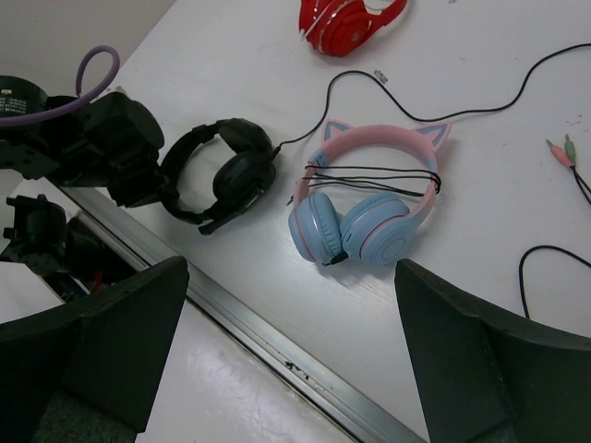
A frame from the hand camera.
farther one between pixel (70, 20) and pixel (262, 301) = Pixel (70, 20).
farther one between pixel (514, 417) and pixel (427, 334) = Pixel (427, 334).
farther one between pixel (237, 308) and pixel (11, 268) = Pixel (11, 268).
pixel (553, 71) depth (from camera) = 18.1 inches.
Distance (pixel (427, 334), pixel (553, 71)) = 19.8 inches.
